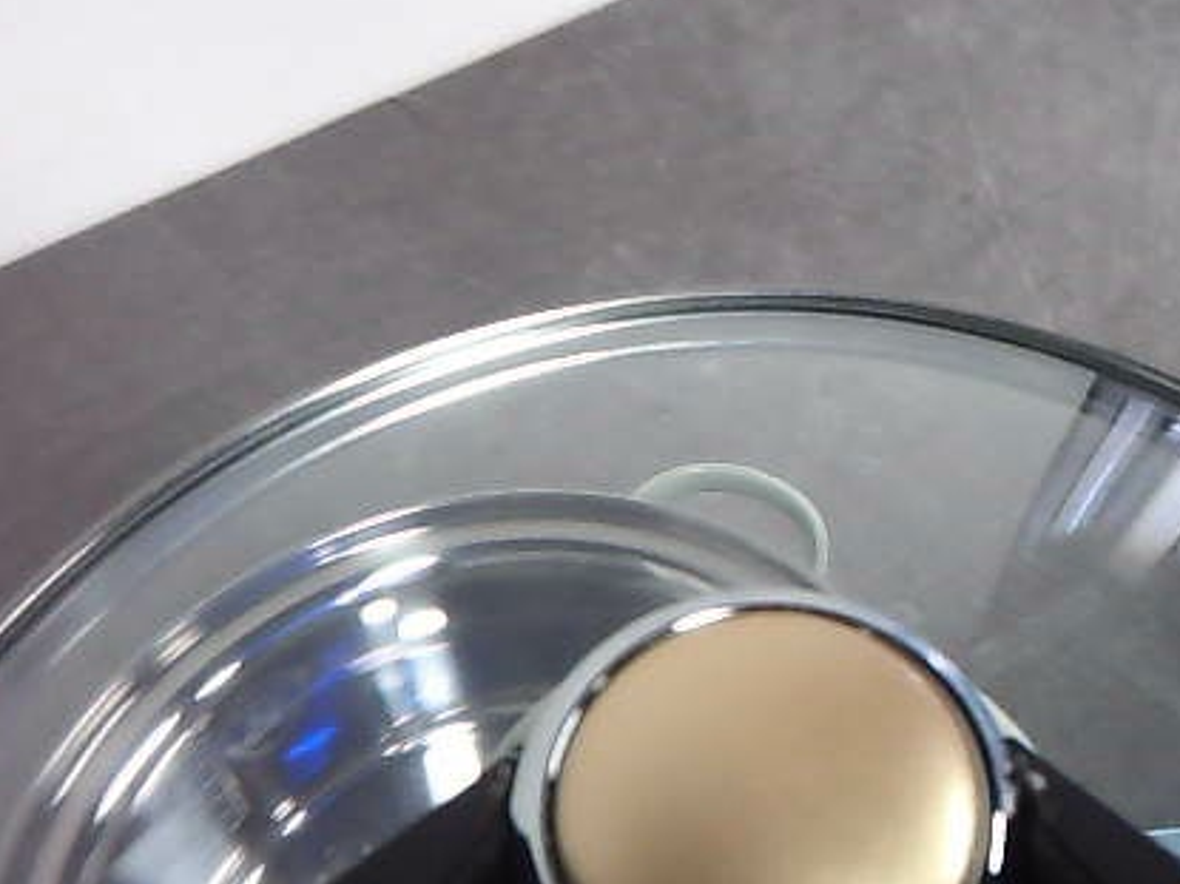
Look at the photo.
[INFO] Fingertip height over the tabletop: 32 centimetres.
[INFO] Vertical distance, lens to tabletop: 44 centimetres.
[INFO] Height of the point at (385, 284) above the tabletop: 0 centimetres.
